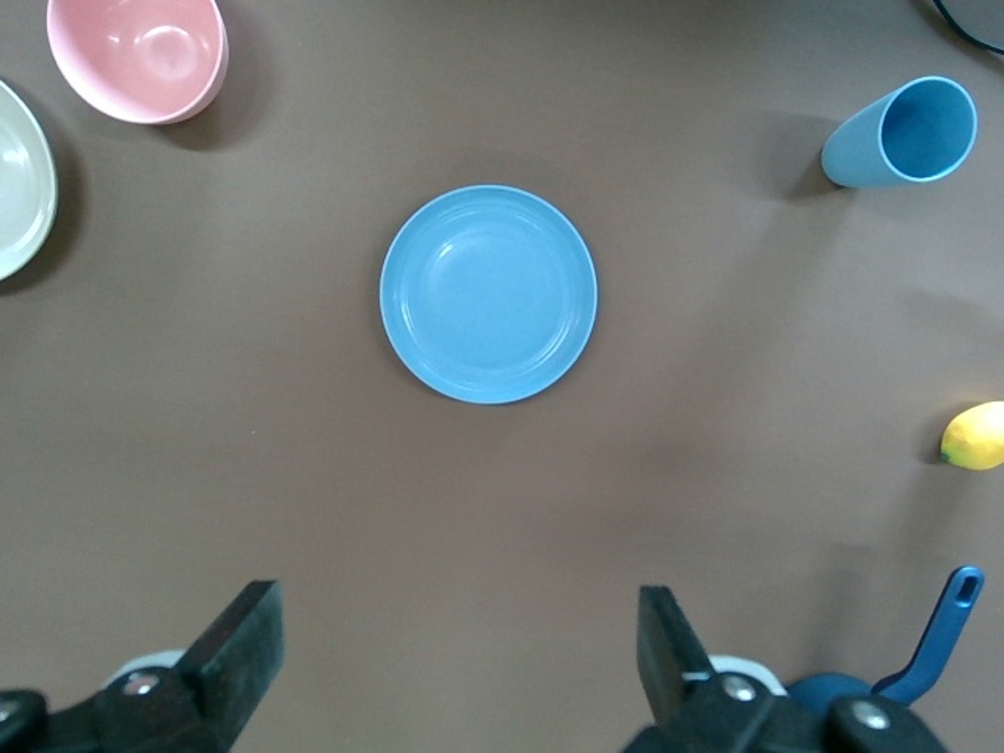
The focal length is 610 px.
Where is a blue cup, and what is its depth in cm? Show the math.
Pixel: (912, 137)
Edges: (878, 101), (925, 182)
Size in the image = √((925 − 878)² + (182 − 101)²) = 94 px
Physical size ≈ 7.8 cm
Distance from the camera = focal length × physical size / size in the image = 610 × 7.8 / 94 = 50.6 cm
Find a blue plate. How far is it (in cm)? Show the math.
Pixel: (490, 275)
Edges: (488, 185), (488, 402)
Size in the image = 402 − 185 = 217 px
Physical size ≈ 20.0 cm
Distance from the camera = focal length × physical size / size in the image = 610 × 20.0 / 217 = 56.2 cm
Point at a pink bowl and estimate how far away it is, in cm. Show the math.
Pixel: (145, 61)
Edges: (57, 61), (226, 61)
Size in the image = 226 − 57 = 169 px
Physical size ≈ 13.4 cm
Distance from the camera = focal length × physical size / size in the image = 610 × 13.4 / 169 = 48.4 cm
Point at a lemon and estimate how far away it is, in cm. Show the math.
Pixel: (974, 435)
Edges: (972, 407), (972, 469)
Size in the image = 469 − 407 = 62 px
Physical size ≈ 6.1 cm
Distance from the camera = focal length × physical size / size in the image = 610 × 6.1 / 62 = 60.0 cm
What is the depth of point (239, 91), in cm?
54.4
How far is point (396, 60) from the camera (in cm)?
54.5
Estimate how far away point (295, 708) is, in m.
0.64
